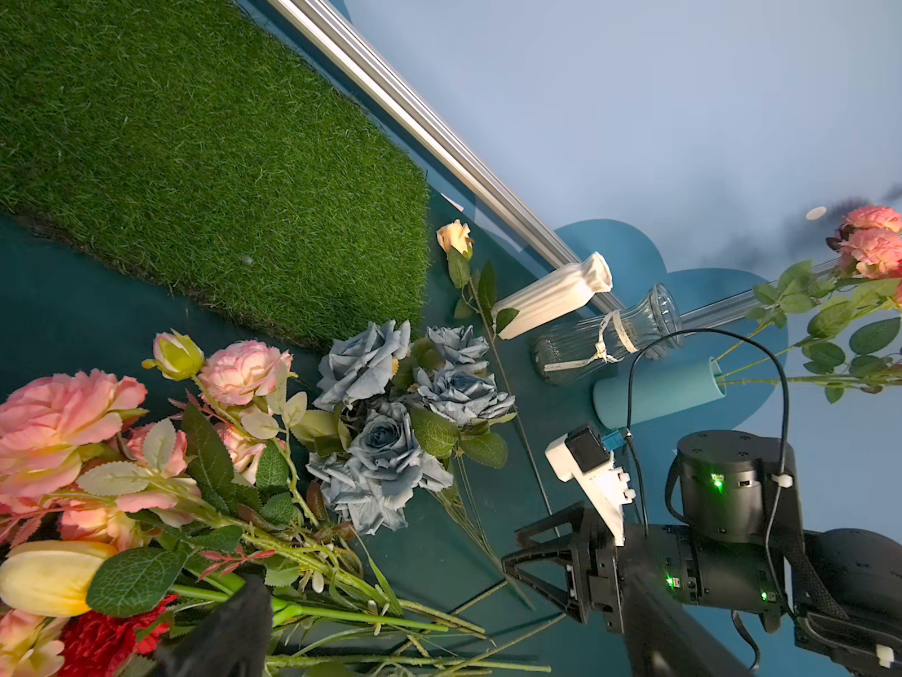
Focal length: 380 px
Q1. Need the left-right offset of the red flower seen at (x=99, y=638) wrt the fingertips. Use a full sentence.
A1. Laterally, the red flower seen at (x=99, y=638) lies away from the gripper tips by 0.179 meters to the left.

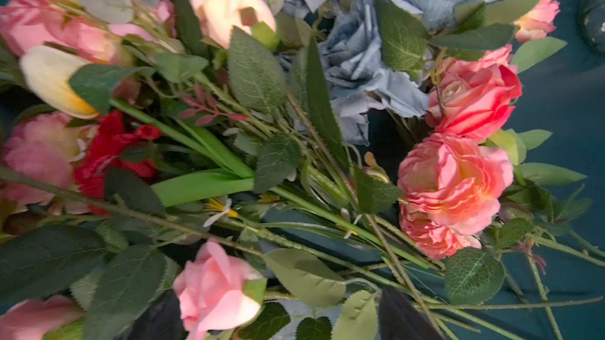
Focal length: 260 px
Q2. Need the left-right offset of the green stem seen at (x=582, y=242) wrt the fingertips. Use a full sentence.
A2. Laterally, the green stem seen at (x=582, y=242) lies away from the gripper tips by 0.366 meters to the right.

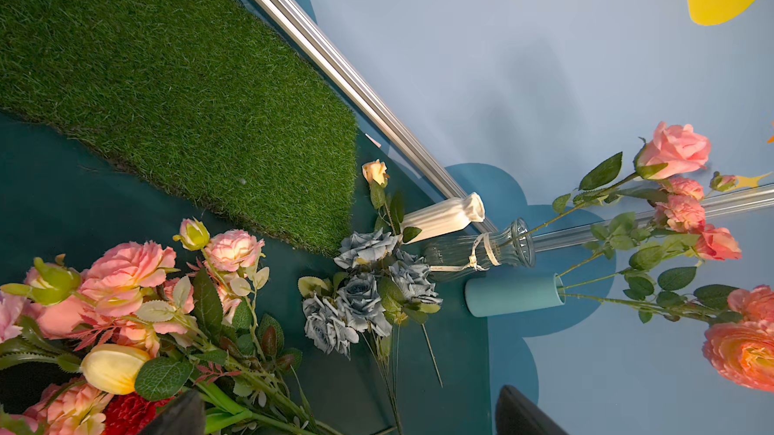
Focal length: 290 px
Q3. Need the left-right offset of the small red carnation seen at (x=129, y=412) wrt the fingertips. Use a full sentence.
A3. Laterally, the small red carnation seen at (x=129, y=412) lies away from the gripper tips by 0.178 meters to the left.

